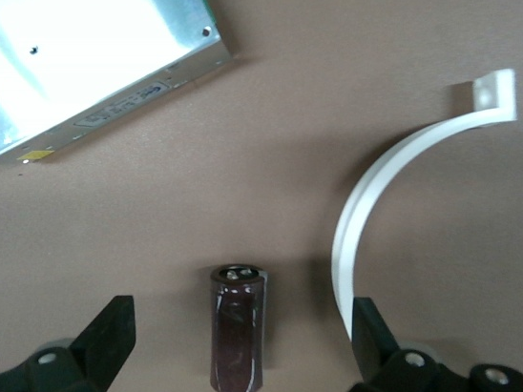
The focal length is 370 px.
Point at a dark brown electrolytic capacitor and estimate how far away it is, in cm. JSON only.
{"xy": [239, 283], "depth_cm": 18.8}
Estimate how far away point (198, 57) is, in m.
0.17
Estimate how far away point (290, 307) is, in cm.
21.2
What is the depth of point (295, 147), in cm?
20.3
